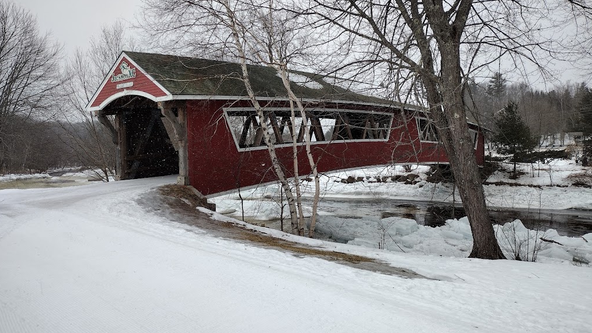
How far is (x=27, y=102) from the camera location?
17.8m

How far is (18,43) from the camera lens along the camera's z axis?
56.8ft

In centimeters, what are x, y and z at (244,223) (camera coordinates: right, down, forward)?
(-102, 113, 711)

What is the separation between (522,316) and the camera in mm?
2766

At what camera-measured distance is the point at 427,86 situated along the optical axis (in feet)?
19.5

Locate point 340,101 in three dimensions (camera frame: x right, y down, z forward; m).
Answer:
(1.04, -1.55, 8.45)

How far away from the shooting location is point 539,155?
2143 cm

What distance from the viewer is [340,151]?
11.9 metres

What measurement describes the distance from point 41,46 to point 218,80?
14773 mm

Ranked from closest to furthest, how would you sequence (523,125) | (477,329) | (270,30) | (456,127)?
(477,329)
(456,127)
(270,30)
(523,125)

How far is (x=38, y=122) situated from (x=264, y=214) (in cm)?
1599

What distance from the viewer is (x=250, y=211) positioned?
15314 mm

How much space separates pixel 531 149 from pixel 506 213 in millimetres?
8266

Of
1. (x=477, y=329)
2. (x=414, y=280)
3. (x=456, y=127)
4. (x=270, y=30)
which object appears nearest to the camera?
(x=477, y=329)

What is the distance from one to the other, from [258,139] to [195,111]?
1935 millimetres

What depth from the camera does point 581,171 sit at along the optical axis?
1979 cm

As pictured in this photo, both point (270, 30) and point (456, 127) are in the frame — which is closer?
point (456, 127)

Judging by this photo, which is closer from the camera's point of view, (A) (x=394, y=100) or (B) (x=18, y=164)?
(A) (x=394, y=100)

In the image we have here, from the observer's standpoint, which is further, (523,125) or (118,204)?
(523,125)

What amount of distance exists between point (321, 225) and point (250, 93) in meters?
5.11

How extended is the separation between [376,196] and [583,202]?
9.32 m

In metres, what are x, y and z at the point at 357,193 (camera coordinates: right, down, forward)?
(3.66, 1.60, 21.17)

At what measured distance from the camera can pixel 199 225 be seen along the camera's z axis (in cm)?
584
